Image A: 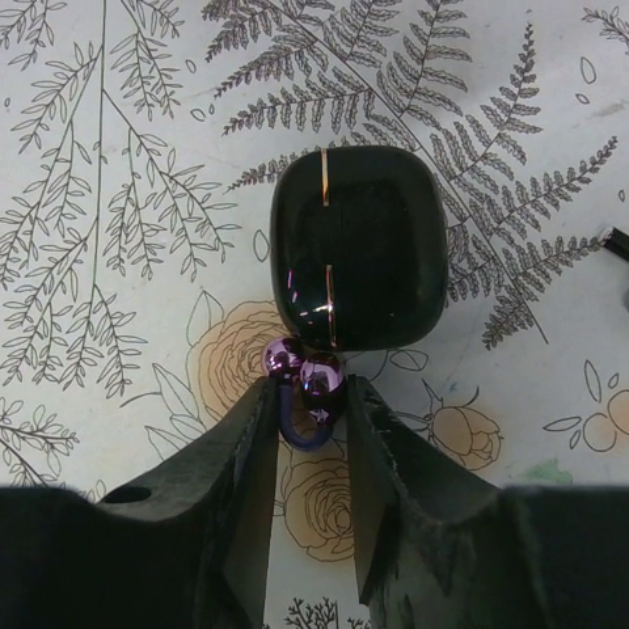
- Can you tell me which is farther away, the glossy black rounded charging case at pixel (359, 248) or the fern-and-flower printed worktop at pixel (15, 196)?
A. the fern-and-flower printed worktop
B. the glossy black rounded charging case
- A.
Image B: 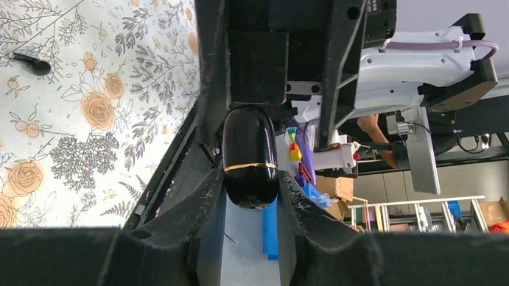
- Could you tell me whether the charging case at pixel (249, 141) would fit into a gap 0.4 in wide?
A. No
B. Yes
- A.
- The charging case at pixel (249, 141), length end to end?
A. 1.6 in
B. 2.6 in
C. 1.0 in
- A.
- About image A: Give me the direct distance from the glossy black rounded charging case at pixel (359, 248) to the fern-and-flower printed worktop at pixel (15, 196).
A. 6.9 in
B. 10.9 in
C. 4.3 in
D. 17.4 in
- C.
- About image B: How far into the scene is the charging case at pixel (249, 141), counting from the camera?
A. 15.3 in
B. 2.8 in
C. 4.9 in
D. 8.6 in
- C.
